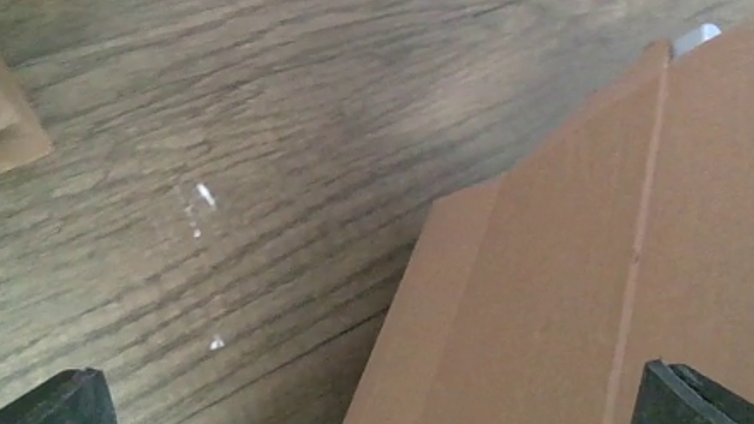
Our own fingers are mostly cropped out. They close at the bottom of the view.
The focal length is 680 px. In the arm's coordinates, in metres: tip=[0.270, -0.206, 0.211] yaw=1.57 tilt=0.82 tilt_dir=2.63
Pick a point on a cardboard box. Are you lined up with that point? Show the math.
Cardboard box: pixel (670, 229)
Spot straight below the gripper: (140, 364)
Error right in the picture ≈ 0.100 m
Error up in the picture ≈ 0.036 m
Picture right, in the arm's axes = (cos(yaw), sin(yaw)) = (cos(1.57), sin(1.57)) = (0.001, 1.000)
Picture up, in the arm's axes = (-sin(yaw), cos(yaw)) = (-1.000, 0.001)
Move = error right × picture right + error up × picture up = 0.100 × (0.001, 1.000) + 0.036 × (-1.000, 0.001) = (-0.036, 0.100) m
Goal = tip + move = (0.270, -0.206) + (-0.036, 0.100) = (0.234, -0.106) m
Length of the move = √((-0.036)² + 0.100²) = 0.106 m
Lined up (within 0.02 m)? 0.106 ≥ 0.02, so no
